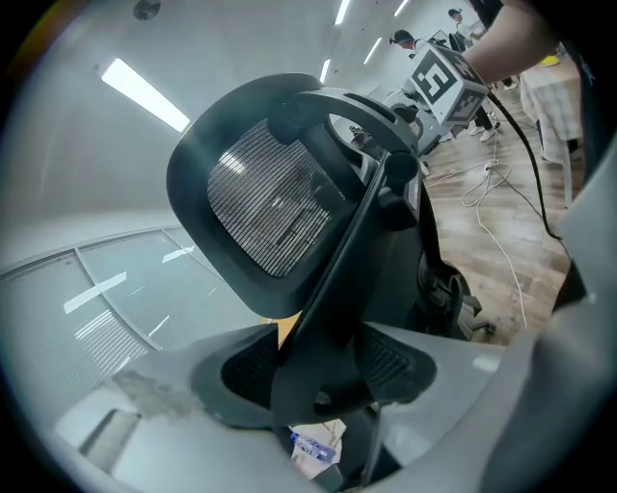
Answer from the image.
For the surface at (198, 266) versus the surface at (210, 304), closer to the camera is the surface at (210, 304).
Between the surface at (221, 286) and the surface at (192, 275), the one more in the foreground is the surface at (192, 275).
From where the picture was taken, the surface at (184, 253) is about five feet away.
Measured from the camera, the surface at (228, 296) is five feet away.
